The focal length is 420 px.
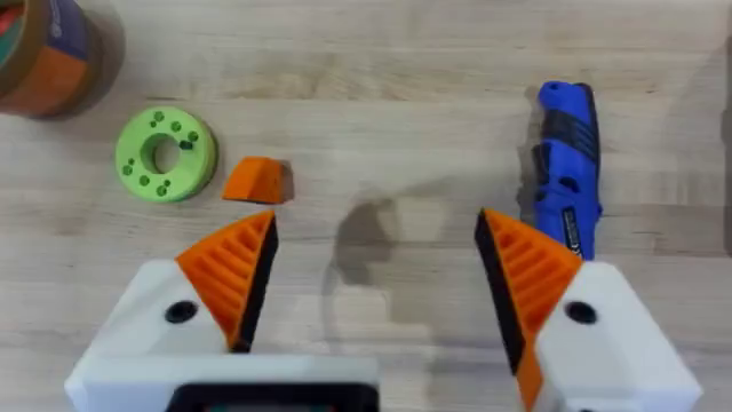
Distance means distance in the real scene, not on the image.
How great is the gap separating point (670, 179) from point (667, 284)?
0.310 feet

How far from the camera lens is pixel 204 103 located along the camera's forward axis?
0.404 m

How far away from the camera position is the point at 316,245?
1.284ft

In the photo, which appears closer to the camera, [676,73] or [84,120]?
[676,73]

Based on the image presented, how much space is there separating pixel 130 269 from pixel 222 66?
0.702 feet

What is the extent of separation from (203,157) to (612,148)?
0.373 meters

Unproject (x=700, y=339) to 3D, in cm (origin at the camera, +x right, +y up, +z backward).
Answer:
(29.1, -12.4, -37.0)

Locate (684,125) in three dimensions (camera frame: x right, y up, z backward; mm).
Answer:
(284, 68, -379)

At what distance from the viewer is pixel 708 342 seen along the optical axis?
36.9 centimetres

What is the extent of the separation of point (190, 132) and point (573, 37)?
36.4cm

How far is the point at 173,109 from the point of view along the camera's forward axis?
38.5 centimetres

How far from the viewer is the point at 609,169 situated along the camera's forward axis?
380 millimetres

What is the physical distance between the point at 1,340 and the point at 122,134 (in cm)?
23.6

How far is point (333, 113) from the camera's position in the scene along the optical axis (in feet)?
1.300

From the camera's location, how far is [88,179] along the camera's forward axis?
1.335 feet

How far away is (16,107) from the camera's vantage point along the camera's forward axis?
1.166ft

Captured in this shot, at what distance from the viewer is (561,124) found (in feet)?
1.153

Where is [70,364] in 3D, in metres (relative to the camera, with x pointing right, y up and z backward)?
(-0.289, -0.158, -0.401)

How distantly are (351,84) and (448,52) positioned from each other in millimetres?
96

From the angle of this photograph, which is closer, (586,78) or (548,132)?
(548,132)

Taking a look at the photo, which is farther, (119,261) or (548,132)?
(119,261)
